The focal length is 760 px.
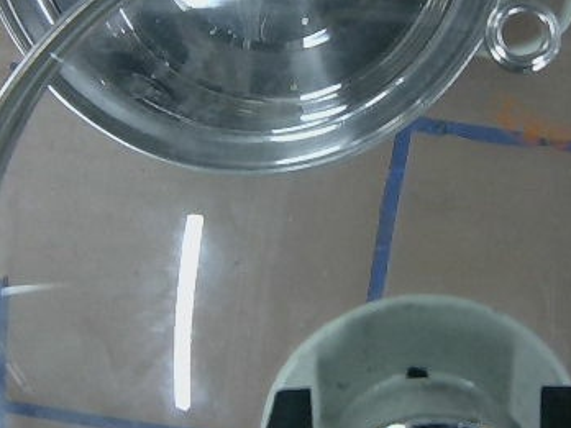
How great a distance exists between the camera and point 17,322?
1.529ft

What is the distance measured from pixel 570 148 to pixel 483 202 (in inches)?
2.55

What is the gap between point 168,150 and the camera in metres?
0.371

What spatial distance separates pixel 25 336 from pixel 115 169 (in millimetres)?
109

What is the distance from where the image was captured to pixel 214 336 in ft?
1.610

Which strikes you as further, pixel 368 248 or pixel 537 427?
pixel 368 248

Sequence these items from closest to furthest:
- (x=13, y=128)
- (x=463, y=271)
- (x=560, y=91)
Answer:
(x=13, y=128), (x=560, y=91), (x=463, y=271)

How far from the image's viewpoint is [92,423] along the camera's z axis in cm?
48.8

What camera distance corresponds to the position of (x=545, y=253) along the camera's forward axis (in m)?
0.477

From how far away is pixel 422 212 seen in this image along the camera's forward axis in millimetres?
490

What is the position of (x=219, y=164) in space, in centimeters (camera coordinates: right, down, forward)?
(-3.2, -2.4, 37.8)

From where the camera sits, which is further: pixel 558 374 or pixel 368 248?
pixel 368 248

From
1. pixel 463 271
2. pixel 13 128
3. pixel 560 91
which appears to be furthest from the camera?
pixel 463 271

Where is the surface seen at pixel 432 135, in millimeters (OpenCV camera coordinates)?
(93, -50, 475)

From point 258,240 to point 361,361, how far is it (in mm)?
328

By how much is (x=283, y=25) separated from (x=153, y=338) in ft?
0.731

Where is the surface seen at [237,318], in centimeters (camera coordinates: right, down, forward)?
(-3.0, 6.5, 49.0)

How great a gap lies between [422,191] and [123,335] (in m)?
0.207

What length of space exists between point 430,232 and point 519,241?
0.188 feet

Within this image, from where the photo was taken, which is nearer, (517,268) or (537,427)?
(537,427)

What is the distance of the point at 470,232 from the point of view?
48.6cm

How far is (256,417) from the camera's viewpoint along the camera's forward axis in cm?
50.3

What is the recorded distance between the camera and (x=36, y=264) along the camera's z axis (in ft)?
1.541
